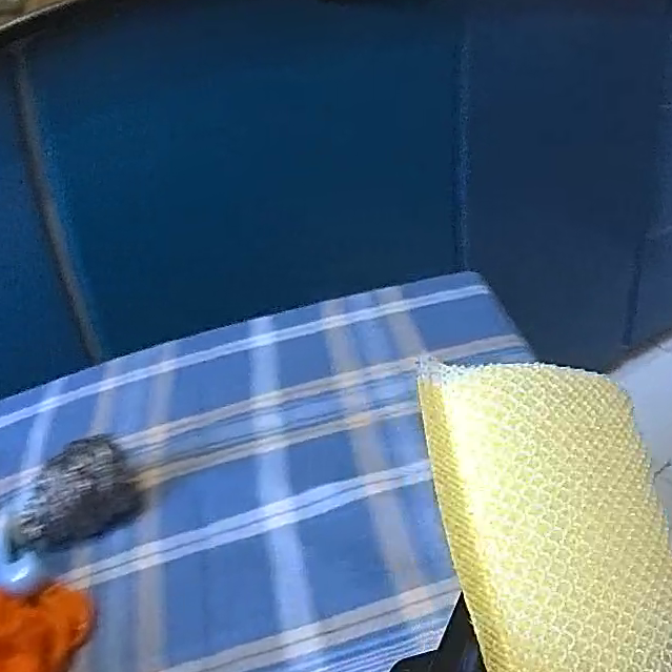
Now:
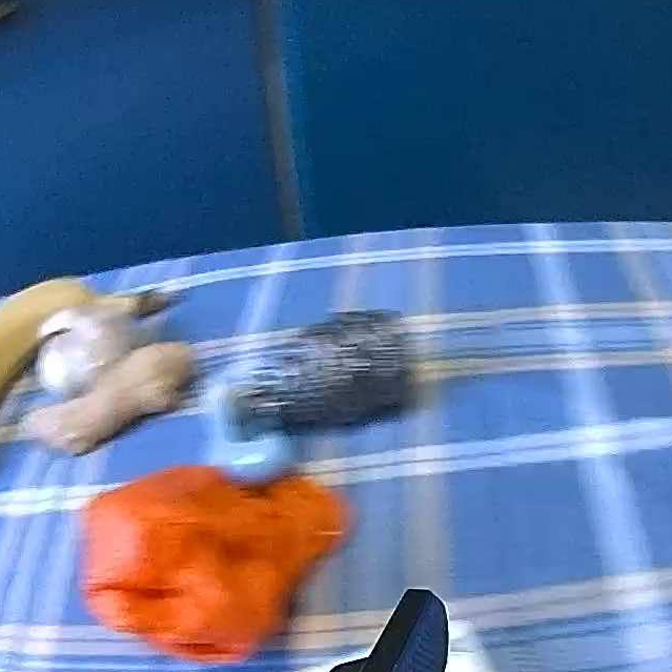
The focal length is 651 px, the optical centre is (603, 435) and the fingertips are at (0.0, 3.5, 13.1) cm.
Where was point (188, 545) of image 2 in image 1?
out of view
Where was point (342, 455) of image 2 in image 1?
[91, 561]
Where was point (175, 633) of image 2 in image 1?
out of view
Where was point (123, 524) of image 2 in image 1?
out of view
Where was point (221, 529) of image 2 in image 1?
out of view
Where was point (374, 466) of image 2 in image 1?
[114, 566]
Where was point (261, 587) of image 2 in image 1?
out of view
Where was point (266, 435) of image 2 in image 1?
[26, 555]
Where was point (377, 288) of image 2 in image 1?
[123, 408]
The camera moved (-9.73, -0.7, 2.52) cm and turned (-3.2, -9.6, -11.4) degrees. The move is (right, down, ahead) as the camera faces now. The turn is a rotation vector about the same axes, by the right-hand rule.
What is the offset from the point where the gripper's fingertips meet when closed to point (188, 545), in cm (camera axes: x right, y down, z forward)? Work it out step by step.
In image 1: out of view, so can't triangulate
Depth ≈ 14.8 cm
Right of the camera ≈ -11.2 cm
Down from the camera ≈ 3.0 cm
From the fingertips = (right, down, depth) − fingertips = (-11.2, 3.0, 14.8) − (0.0, 3.5, 13.1) = (-11.2, -0.5, 1.7) cm
If I closed now, would that point be between the fingertips? no
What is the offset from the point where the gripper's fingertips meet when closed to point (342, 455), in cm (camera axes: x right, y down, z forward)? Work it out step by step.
In image 1: (91, 561)
Lens distortion: too large to triangulate
Depth ≈ 23.8 cm
Right of the camera ≈ -10.1 cm
Down from the camera ≈ 0.8 cm
From the fingertips = (right, down, depth) − fingertips = (-10.1, 0.8, 23.8) − (0.0, 3.5, 13.1) = (-10.1, -2.7, 10.7) cm
If I closed now, would that point be between the fingertips? no
